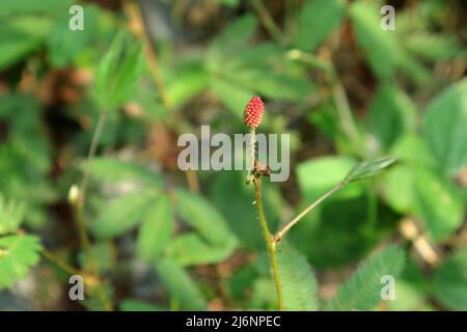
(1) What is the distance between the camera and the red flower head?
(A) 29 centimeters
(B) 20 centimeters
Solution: (A)
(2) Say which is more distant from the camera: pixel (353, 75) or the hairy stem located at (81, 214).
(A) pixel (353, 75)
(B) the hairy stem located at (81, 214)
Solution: (A)
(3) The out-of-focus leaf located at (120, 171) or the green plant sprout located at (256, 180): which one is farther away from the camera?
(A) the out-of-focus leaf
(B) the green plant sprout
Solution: (A)
